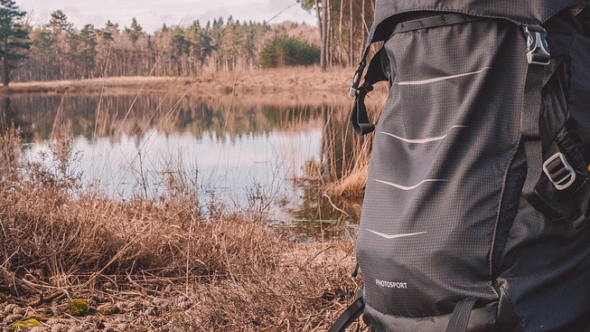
> Distance of the backpack compression strap at (551, 153) relative to the black backpack at (529, 188) (centimetres)?
4.9cm
> depth from camera for the black backpack
[centimetres]
82.6cm
> i need the depth for the backpack compression strap at (551, 153)
[centimetres]
83.2cm
